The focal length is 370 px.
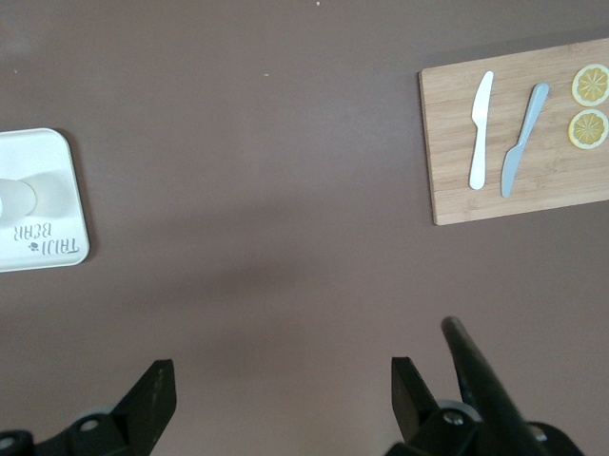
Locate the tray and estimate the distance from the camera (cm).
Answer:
(52, 157), 57.7 cm

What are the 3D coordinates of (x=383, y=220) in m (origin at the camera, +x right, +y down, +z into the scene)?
(0.123, -0.014, 0.594)

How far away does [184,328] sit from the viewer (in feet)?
2.059

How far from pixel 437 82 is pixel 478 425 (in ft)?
1.770

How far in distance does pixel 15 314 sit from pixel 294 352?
1.584 feet

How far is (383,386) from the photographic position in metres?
0.643

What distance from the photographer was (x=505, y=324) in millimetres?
622

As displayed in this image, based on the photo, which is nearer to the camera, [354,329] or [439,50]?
[439,50]

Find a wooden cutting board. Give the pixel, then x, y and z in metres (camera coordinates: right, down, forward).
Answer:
[447,142], at (0.215, -0.132, 0.560)

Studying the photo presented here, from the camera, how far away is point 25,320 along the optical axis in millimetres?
627

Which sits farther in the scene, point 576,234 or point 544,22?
point 576,234

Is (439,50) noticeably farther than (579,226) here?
No

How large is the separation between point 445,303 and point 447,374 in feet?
0.432

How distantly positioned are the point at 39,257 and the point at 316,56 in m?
0.555

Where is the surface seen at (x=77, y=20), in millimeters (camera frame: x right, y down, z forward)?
(-342, -313, 545)

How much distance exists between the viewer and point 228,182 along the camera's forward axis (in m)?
0.585

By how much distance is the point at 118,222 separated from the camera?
59.7 centimetres

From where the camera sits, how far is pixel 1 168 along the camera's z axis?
0.581m

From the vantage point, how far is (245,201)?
23.23 inches
